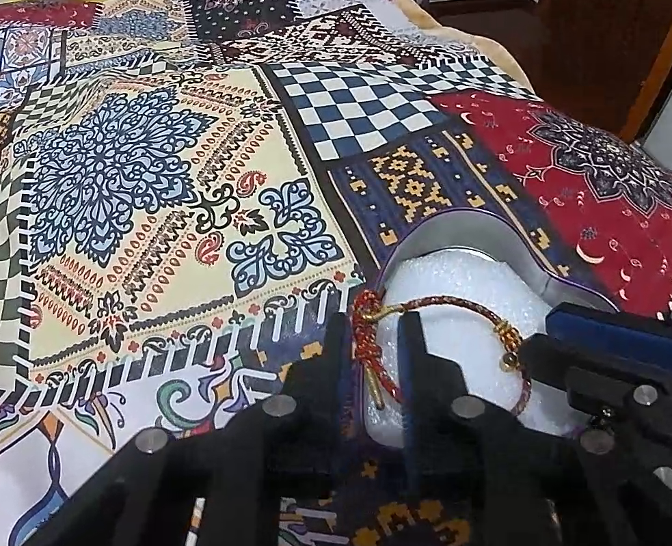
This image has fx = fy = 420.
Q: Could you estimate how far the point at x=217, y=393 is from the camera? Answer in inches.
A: Approx. 6.4 inches.
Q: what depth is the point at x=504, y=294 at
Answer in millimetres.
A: Approx. 155 millimetres.
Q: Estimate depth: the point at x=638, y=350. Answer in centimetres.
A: Approx. 10.3 centimetres.
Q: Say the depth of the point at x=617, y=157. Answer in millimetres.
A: Approx. 216 millimetres.
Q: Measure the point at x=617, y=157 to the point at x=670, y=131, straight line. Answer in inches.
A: Approx. 39.9 inches.
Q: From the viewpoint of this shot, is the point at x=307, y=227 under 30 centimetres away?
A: Yes.
